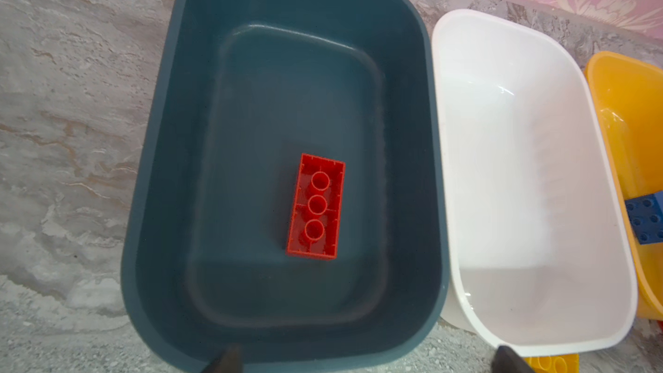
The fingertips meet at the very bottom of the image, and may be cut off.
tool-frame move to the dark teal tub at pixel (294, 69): Left 57 mm, up 50 mm, forward 211 mm
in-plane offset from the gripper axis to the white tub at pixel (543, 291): Right 160 mm, down 118 mm
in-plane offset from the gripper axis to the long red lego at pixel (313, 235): Left 34 mm, down 36 mm
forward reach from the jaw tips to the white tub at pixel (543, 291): 147 mm
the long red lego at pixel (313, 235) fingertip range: 125 mm
